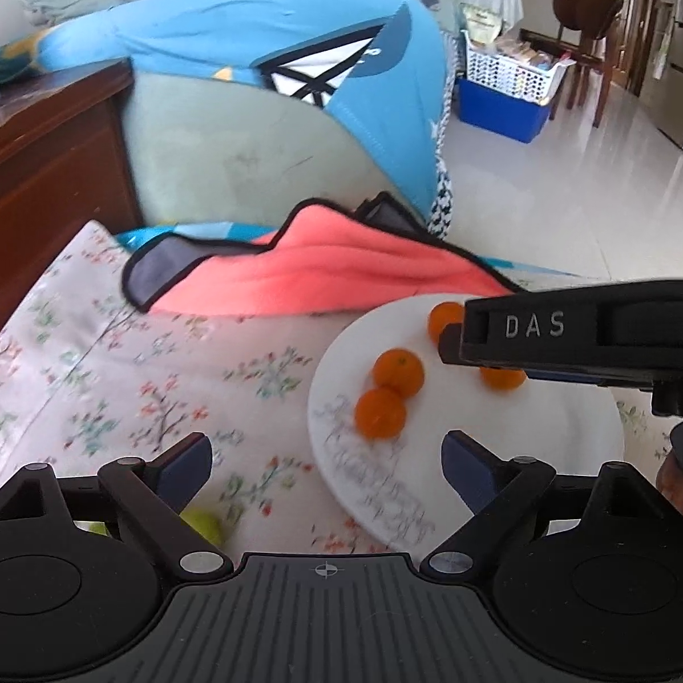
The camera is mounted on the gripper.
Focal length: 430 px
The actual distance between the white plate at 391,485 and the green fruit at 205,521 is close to 10.0 centimeters.
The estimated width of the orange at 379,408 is 2.9 centimeters.
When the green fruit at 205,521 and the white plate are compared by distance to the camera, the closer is the green fruit.
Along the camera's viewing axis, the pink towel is 32.3 centimeters out.
